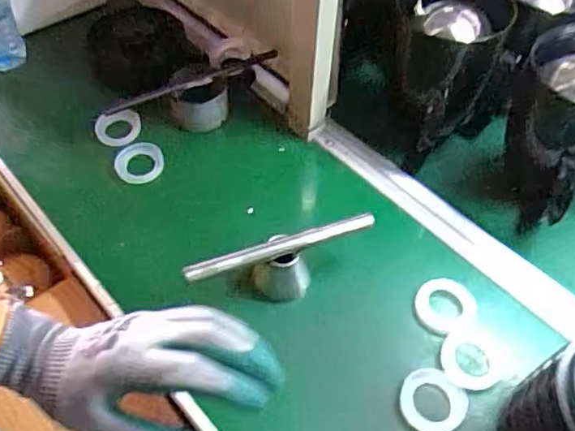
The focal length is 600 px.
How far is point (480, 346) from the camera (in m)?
0.586
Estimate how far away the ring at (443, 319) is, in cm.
62.3
